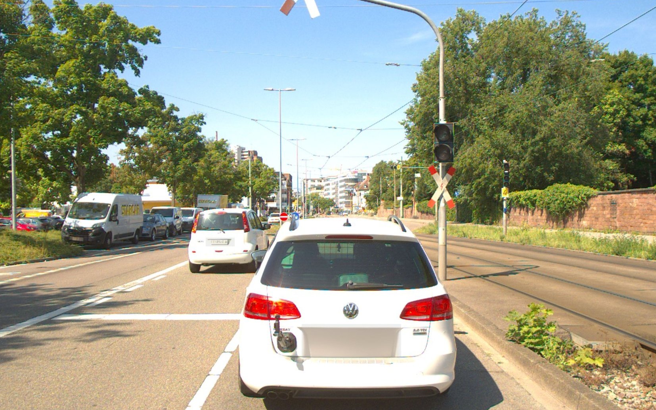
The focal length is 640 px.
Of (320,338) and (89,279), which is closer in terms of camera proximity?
(320,338)

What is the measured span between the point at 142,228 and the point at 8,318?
83.0ft

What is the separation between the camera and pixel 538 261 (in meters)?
16.8

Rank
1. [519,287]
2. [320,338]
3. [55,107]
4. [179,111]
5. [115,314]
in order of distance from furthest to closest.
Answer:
[179,111], [55,107], [519,287], [115,314], [320,338]

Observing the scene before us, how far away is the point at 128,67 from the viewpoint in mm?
34779

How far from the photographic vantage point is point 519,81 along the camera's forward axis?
52.5 m

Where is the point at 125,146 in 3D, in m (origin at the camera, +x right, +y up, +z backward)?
(-14.21, 3.91, -45.16)

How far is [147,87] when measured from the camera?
36.9 meters

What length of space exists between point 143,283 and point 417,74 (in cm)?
5159

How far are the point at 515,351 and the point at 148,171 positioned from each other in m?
41.7

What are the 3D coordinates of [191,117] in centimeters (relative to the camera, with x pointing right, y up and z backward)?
(-1175, 718, -5538)

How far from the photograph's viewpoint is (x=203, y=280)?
46.5ft

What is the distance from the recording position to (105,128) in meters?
32.3

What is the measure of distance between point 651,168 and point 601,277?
7555cm

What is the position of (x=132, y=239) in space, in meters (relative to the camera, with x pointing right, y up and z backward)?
(-10.12, -1.70, -33.39)

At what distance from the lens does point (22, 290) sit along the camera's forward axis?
12839mm

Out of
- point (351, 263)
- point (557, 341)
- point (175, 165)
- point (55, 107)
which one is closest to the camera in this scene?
point (351, 263)

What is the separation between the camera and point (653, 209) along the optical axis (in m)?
28.3

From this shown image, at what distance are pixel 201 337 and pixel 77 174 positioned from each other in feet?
101

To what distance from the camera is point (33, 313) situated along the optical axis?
9.41 metres

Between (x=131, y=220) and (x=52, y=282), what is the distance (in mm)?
18466

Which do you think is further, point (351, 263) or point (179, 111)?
point (179, 111)

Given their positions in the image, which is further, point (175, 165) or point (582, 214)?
point (175, 165)
